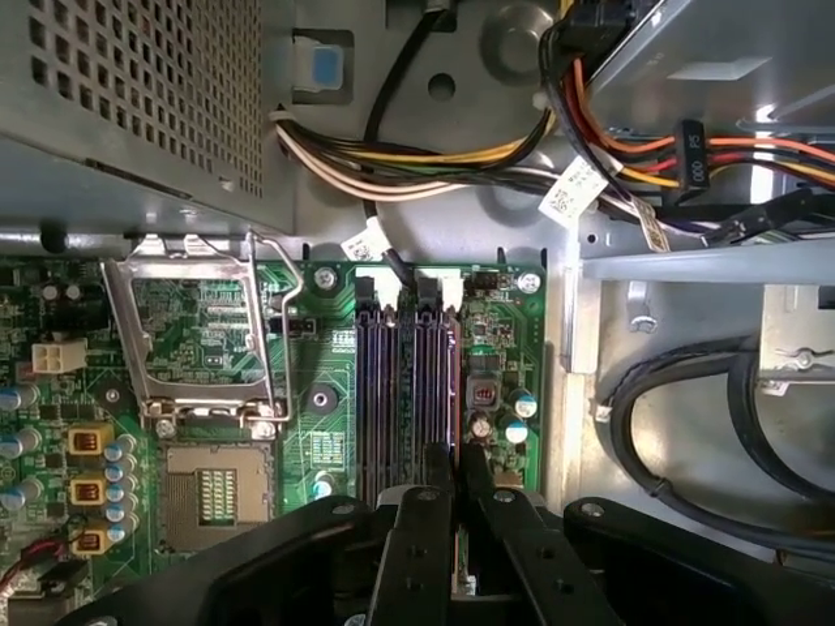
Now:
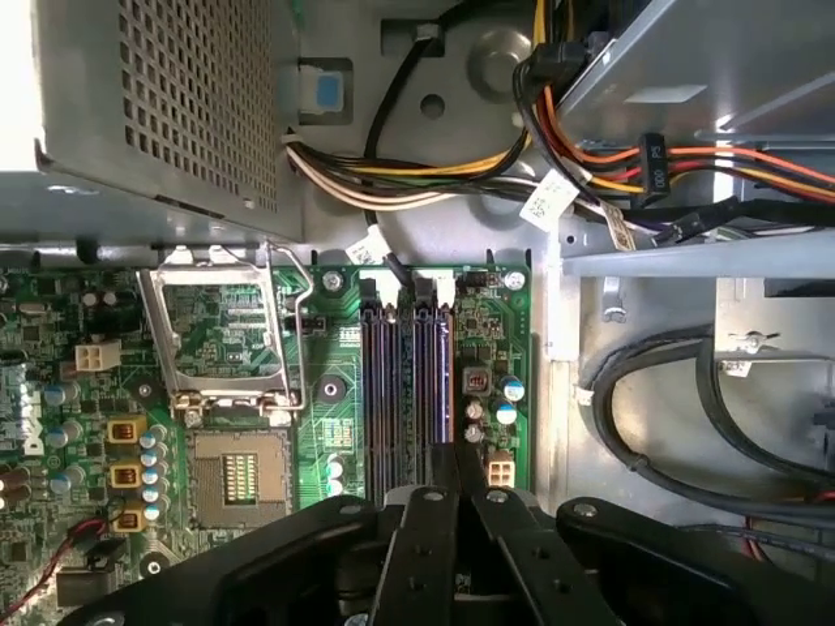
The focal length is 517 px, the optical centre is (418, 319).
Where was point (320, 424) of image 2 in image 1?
[308, 438]
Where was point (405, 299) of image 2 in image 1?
[406, 300]
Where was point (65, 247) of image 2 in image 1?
[28, 233]
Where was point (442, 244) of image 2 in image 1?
[449, 241]
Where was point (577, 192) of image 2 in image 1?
[605, 184]
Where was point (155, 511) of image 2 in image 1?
[121, 532]
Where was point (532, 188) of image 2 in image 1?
[552, 180]
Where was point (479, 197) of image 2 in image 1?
[491, 189]
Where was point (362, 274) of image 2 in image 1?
[358, 272]
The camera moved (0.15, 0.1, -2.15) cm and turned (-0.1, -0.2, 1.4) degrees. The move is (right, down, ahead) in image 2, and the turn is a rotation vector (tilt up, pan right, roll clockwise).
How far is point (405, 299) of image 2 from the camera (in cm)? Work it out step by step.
Match in image 1: (406, 300)
Lens distortion: small
Without the rotation = (406, 300) rotated by (0.1, 0.2, -1.4) degrees = (407, 299)
Disparity in x = 407 − 405 = 2 px, too small to triangulate
Estimated depth ≈ 19.6 cm
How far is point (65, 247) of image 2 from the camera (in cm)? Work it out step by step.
Match in image 1: (28, 233)
Lens distortion: small
Without the rotation = (28, 233) rotated by (0.1, 0.2, -1.4) degrees = (29, 242)
Disparity in x = 29 − 65 = -36 px
Pixels from centre = 29 − 418 = -389 px
Depth = (focal length × move right − pixels from centre × move ahead) ÷ disparity = (517 × 0.15 − (-389) × (-2.15)) ÷ (-36) = (77.55 − 836.35) ÷ (-36) = -758.8 ÷ (-36) = 21.1 cm
